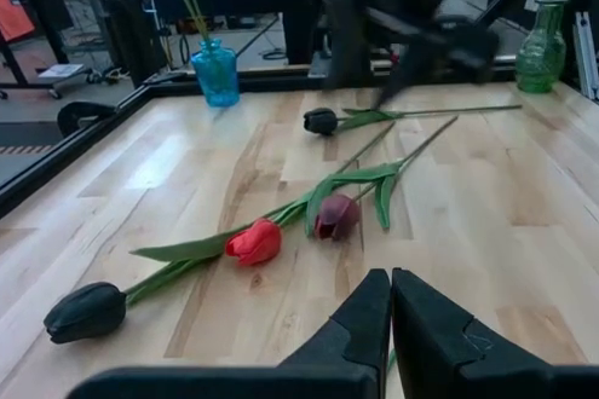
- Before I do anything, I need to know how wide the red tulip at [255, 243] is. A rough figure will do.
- 4 cm.
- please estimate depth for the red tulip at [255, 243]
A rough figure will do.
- 31 cm.
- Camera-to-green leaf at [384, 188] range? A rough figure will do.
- 41 cm.
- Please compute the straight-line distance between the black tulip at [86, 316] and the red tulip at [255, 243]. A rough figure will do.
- 12 cm.
